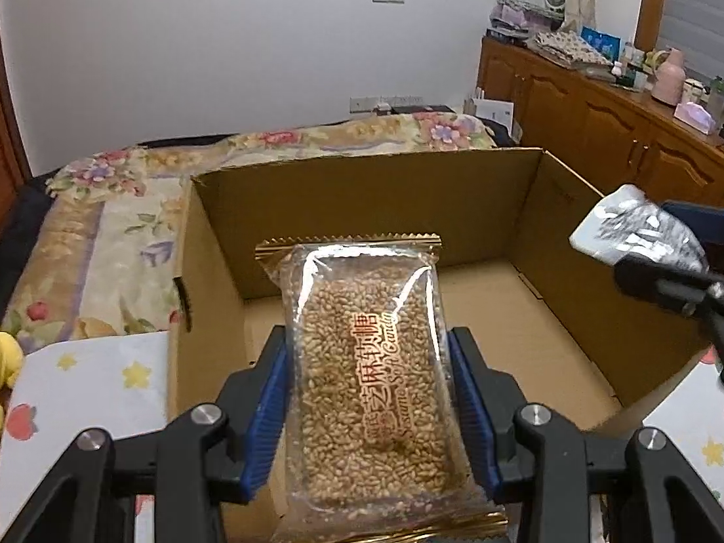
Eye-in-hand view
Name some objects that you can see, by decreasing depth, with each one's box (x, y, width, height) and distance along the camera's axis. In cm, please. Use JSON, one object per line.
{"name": "wooden cabinet", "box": [519, 68, 59, 101], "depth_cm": 170.2}
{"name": "wooden cabinet", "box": [567, 87, 84, 106], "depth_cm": 135.9}
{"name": "pink thermos", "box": [651, 49, 36, 57], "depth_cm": 118.3}
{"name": "tissue box", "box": [674, 102, 43, 33], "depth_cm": 106.8}
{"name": "floral bed", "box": [2, 113, 492, 240], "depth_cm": 66.4}

